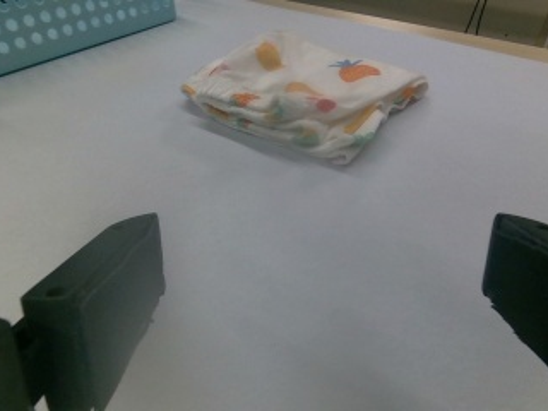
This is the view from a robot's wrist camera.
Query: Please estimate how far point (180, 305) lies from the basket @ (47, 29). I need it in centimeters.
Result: around 33.7 cm
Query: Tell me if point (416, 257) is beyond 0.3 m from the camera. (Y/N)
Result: N
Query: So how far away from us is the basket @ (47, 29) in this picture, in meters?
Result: around 0.358 m
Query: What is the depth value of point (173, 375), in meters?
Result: around 0.138 m
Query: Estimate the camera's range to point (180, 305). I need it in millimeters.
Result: around 160 mm
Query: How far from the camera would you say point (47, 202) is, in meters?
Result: around 0.214 m
